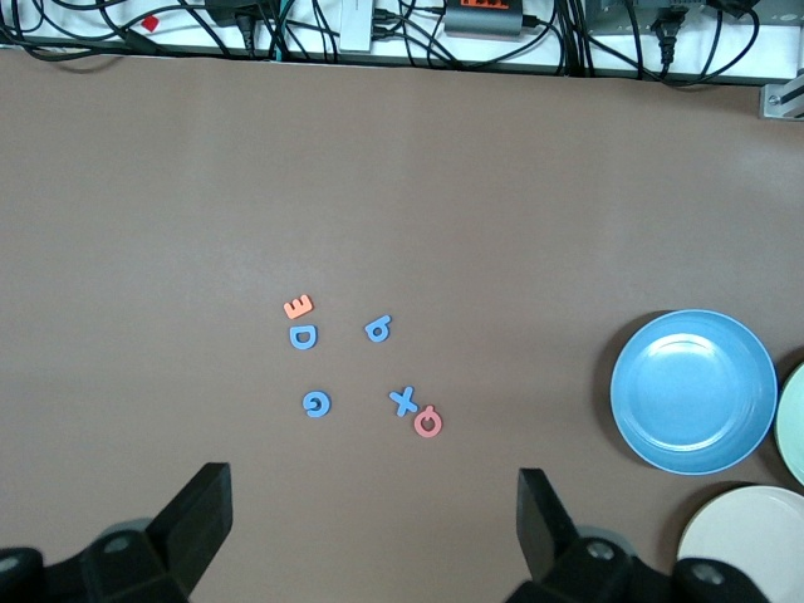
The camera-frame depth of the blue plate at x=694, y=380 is 59.4 centimetres.
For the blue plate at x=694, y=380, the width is 19.4 centimetres.
